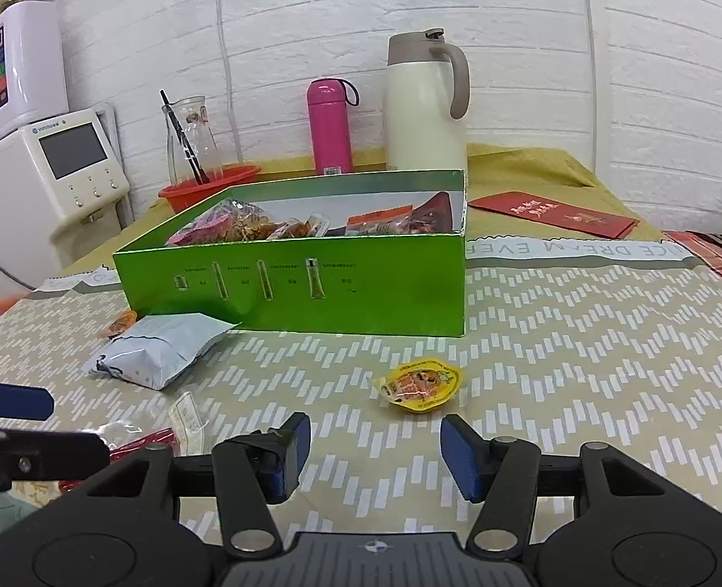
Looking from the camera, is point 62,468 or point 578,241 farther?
point 578,241

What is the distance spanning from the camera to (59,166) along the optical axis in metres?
0.604

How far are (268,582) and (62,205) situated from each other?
800mm

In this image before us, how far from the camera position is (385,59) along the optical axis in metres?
0.635

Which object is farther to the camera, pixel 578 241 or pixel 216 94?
pixel 216 94

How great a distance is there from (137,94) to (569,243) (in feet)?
2.771

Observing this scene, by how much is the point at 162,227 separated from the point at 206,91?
48.3 centimetres

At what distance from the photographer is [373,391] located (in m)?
0.223

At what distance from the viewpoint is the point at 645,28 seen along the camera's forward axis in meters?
0.504

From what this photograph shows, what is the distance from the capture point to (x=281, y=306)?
0.280m

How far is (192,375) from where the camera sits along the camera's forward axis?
0.834ft

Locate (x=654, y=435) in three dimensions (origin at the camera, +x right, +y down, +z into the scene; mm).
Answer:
(144, 68, 158)

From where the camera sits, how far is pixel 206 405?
0.226 metres

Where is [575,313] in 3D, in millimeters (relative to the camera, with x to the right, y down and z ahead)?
(151, 13, 266)

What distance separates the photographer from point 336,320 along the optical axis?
274mm

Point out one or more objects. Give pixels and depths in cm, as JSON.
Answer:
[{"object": "yellow jelly cup", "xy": [420, 386], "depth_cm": 19.7}, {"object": "red envelope", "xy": [557, 214], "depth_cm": 46.6}, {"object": "pale blue bag", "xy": [154, 351], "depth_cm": 23.6}, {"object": "white appliance", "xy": [38, 191], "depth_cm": 57.3}, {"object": "green box", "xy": [293, 296], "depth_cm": 27.3}]

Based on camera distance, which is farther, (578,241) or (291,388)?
(578,241)

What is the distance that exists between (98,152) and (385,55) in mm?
602
